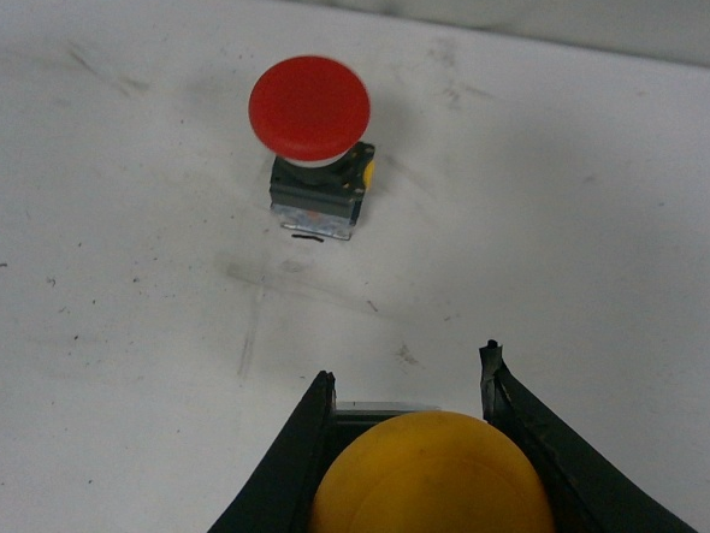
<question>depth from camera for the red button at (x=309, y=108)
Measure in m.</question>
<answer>0.149 metres</answer>
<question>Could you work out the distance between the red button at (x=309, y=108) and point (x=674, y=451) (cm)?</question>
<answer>19.1 centimetres</answer>
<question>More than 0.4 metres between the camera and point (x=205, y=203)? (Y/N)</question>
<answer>N</answer>
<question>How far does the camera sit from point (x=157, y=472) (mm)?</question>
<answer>184 millimetres</answer>
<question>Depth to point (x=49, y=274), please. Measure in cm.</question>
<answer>20.9 centimetres</answer>
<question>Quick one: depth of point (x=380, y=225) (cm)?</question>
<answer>21.8 centimetres</answer>
